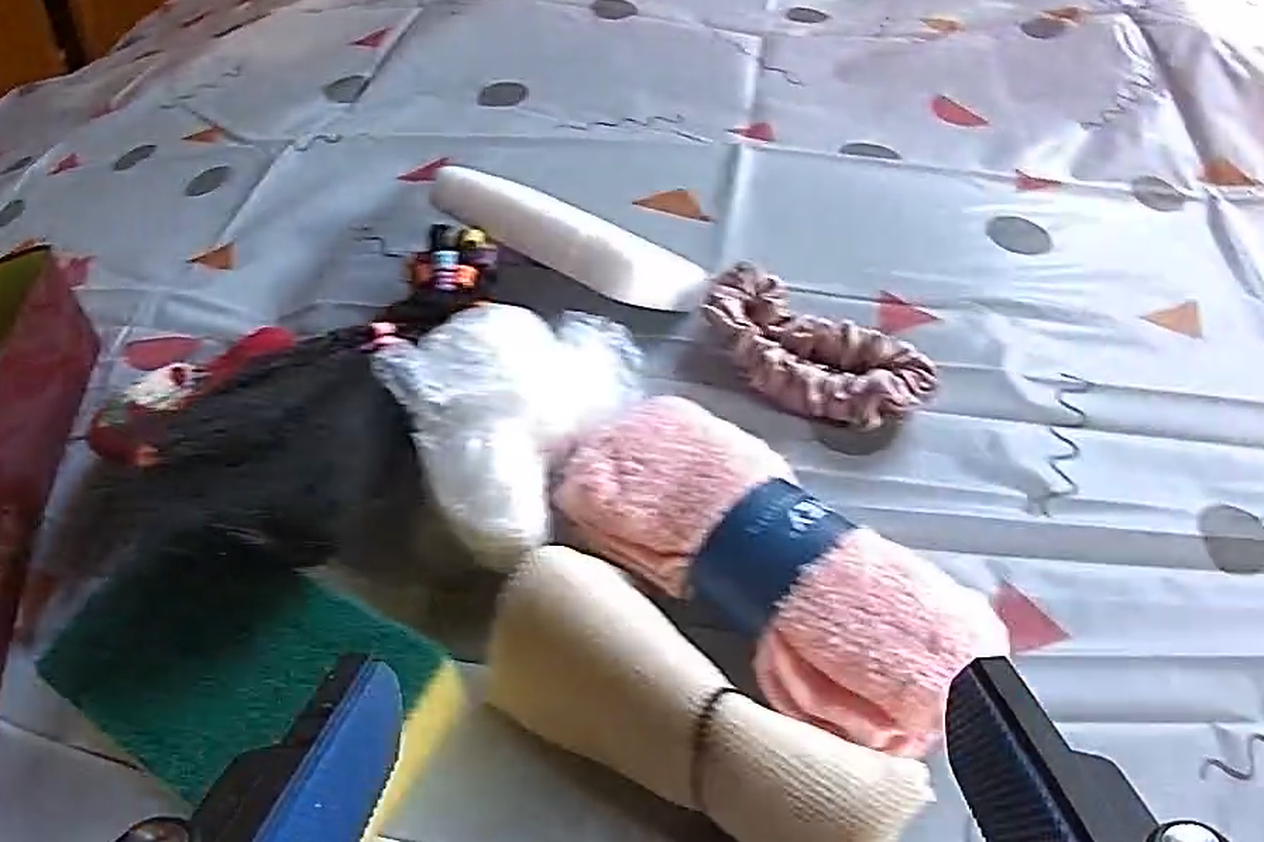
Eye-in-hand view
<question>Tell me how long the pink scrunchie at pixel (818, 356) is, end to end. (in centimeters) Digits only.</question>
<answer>7.9</answer>
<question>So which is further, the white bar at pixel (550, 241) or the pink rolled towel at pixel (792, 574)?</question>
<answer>white bar</answer>
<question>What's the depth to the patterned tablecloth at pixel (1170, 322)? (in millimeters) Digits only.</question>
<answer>314</answer>
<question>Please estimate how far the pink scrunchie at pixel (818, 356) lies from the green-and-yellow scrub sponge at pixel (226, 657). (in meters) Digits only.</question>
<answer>0.206</answer>
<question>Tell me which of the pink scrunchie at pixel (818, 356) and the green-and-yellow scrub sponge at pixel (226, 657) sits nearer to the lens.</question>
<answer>green-and-yellow scrub sponge</answer>
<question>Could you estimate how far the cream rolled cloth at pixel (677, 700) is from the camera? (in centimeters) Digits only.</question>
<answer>17.8</answer>
